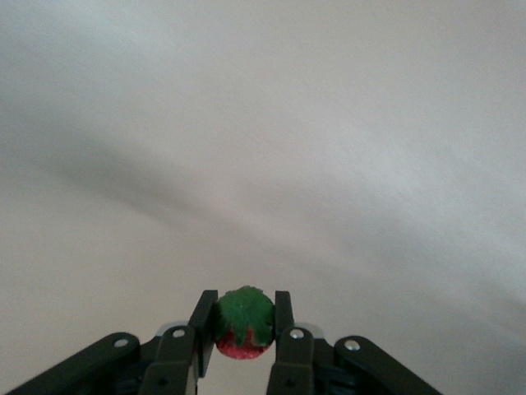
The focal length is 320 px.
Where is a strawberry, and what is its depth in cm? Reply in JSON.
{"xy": [245, 320], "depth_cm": 13.4}
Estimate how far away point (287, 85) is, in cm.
27.8
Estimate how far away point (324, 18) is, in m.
0.267
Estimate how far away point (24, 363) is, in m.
0.324
